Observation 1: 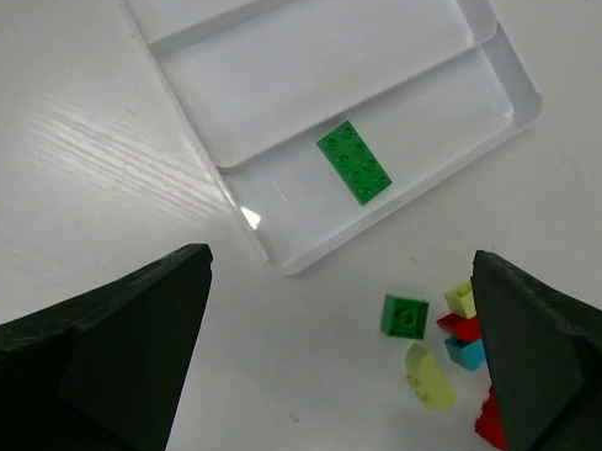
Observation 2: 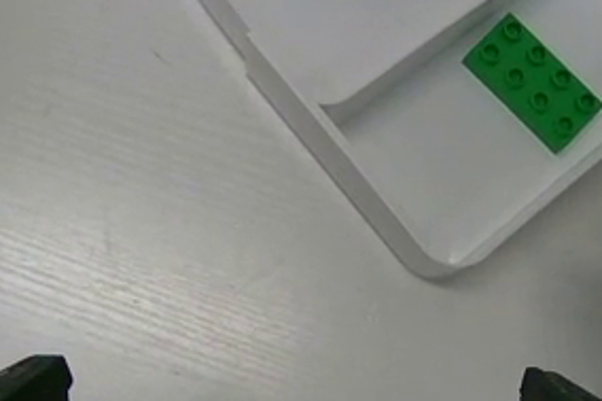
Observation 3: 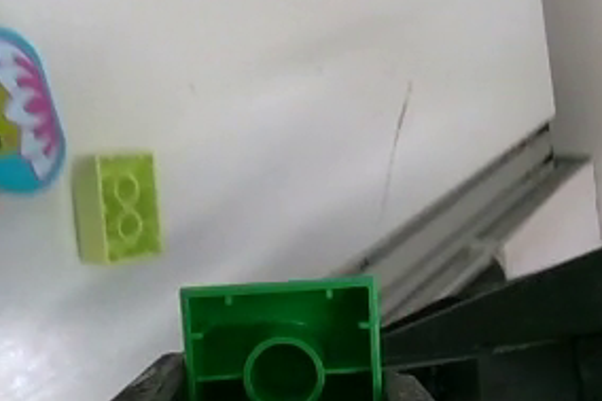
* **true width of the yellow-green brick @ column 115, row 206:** 3.7 centimetres.
